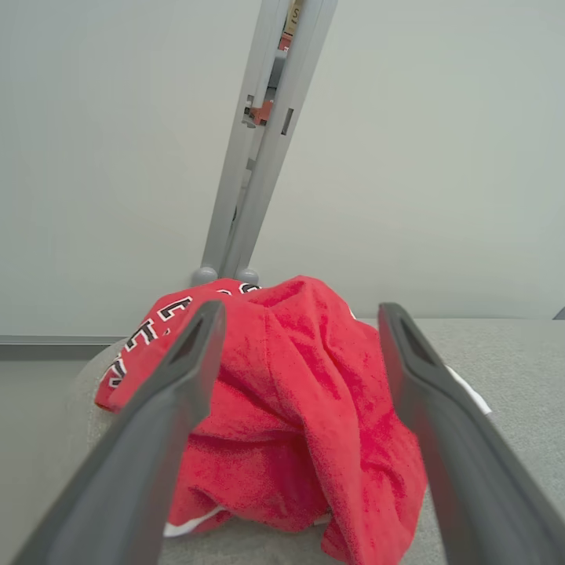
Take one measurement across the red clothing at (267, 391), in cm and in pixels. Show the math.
Actual size ≈ 12.3 cm
Endpoints: (248, 518), (285, 281)
Size in pixels = √((285 − 248)² + (518 − 281)²) = 240 px
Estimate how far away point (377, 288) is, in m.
0.78
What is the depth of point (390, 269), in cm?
74.9
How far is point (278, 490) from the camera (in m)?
0.18
